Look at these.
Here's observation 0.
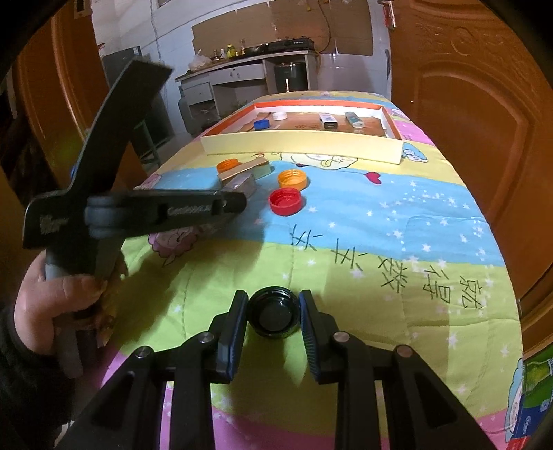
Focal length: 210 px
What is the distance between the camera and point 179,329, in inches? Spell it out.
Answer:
Five inches.
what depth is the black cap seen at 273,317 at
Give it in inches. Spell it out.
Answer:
Five inches.
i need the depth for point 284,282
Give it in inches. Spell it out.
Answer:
Six inches.
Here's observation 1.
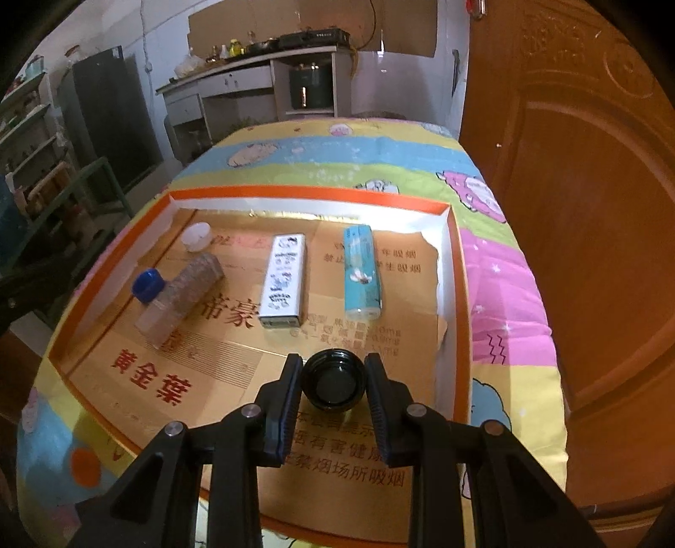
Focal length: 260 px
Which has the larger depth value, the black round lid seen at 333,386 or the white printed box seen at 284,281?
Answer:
The white printed box.
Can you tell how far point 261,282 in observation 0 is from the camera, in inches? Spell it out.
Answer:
Six inches.
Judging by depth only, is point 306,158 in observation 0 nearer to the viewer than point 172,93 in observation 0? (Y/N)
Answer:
Y.
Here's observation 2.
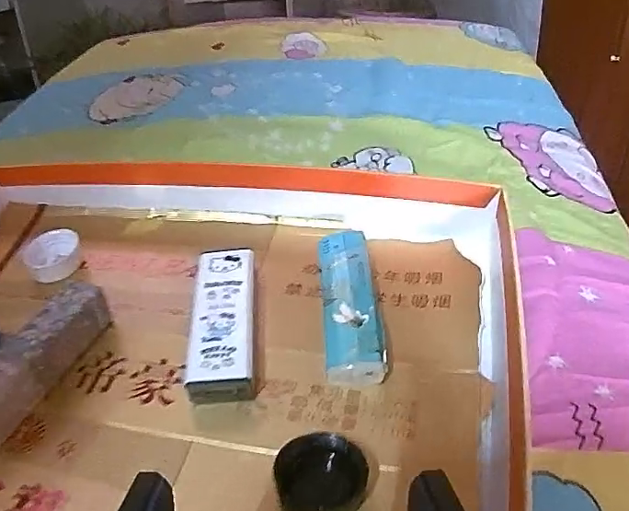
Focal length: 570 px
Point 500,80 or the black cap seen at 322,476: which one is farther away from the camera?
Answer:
Point 500,80.
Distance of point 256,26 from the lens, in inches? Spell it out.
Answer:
Twenty-four inches.
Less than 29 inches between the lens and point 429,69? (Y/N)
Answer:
Y.
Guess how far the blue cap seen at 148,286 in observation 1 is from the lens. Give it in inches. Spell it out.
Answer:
Seven inches.
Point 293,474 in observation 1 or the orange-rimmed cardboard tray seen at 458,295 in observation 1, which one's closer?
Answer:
Point 293,474 in observation 1.
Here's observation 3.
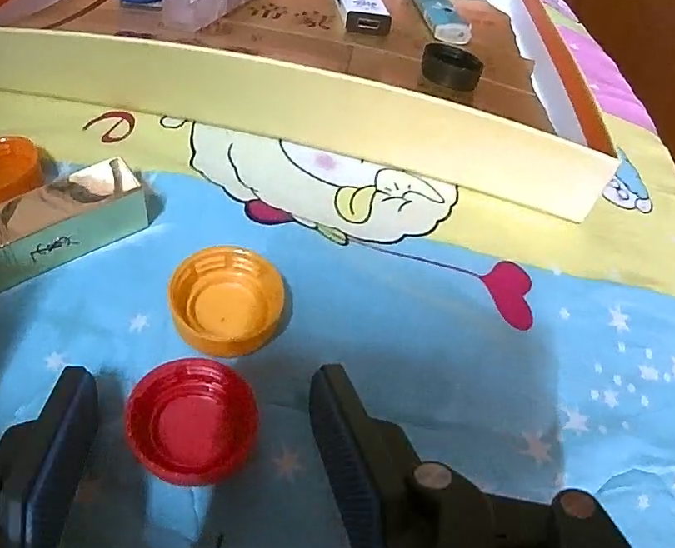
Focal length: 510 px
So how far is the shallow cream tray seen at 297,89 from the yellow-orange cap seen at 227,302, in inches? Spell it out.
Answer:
Three inches.
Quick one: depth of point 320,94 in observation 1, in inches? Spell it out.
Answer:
Forty-three inches.
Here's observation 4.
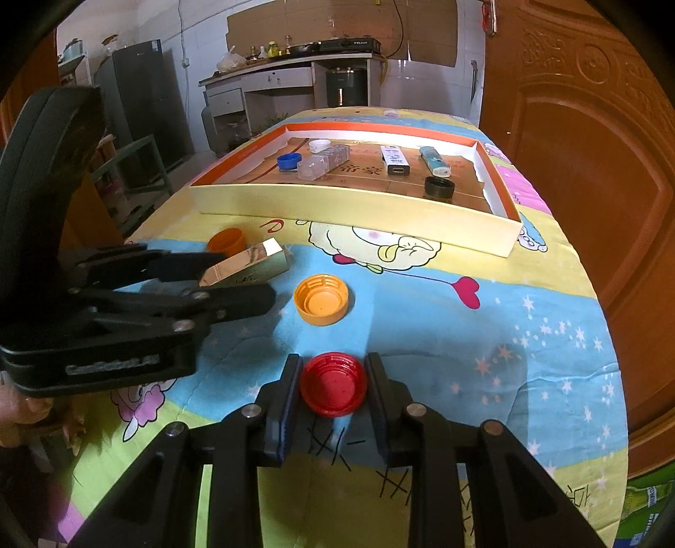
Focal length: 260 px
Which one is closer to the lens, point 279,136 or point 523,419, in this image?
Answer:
Point 523,419.
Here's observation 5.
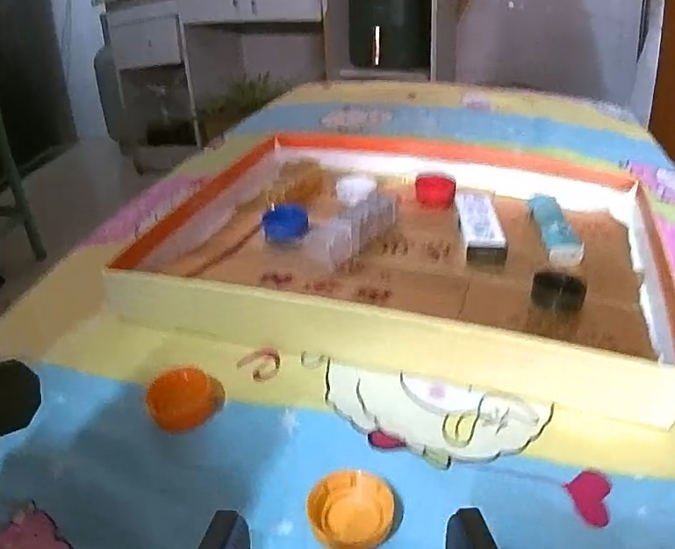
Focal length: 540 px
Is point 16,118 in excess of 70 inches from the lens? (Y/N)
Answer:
Y.
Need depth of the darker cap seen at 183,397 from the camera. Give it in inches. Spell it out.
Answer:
Nine inches.
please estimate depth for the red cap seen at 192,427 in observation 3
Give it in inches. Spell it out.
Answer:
Five inches.
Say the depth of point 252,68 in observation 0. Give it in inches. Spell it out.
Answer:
Forty-eight inches.
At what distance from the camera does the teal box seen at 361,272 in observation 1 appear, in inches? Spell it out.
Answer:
Seven inches.
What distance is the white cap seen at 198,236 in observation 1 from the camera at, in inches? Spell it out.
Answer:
Eight inches.
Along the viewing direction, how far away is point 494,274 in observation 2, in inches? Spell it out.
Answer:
Nine inches.
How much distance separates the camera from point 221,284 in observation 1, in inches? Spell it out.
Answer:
Seven inches.
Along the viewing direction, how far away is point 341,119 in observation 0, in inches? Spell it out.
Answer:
Fourteen inches.
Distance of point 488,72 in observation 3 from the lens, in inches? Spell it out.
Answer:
Ten inches.
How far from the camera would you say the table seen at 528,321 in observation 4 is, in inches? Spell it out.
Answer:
Five inches.
